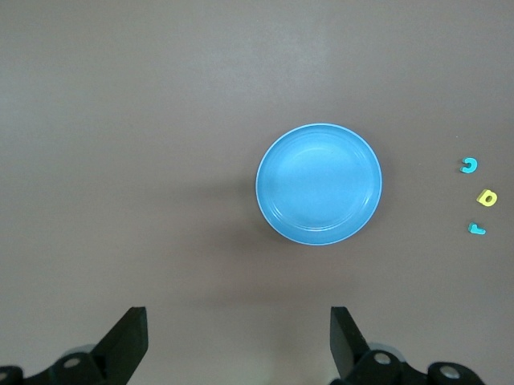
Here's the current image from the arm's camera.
If the gripper moves 600 mm in the direction it points, is it still short of the blue plate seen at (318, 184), or not? Yes or no?
no
Operator here: in the gripper camera, should I jog up or down to aim at the blue plate?
up
My fingers vs the blue plate: how far apart, left to right?
106 mm to the right
